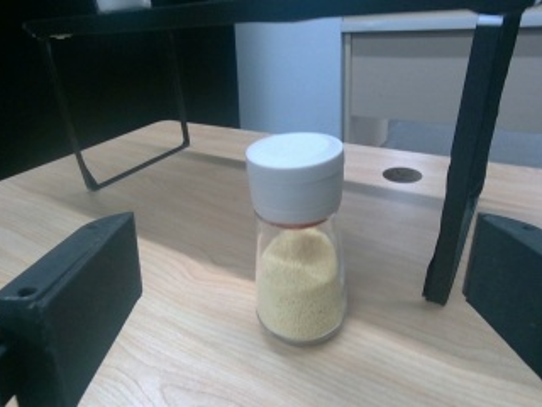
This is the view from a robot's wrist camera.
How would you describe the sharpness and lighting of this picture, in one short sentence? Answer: The picture is slightly soft and grainy, with a dark area at the upper left and a brighter tabletop.
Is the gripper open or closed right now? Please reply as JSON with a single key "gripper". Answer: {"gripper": "open"}
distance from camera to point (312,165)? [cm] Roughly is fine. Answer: Close to 22 cm.
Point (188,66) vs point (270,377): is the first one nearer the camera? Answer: Nope.
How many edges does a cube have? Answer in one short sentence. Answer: A cube has twelve edges.
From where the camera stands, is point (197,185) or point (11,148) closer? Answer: I'd say point (197,185).
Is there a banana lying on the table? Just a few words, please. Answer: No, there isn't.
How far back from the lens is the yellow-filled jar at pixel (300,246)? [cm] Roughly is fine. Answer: It's roughly 25 cm from the lens.
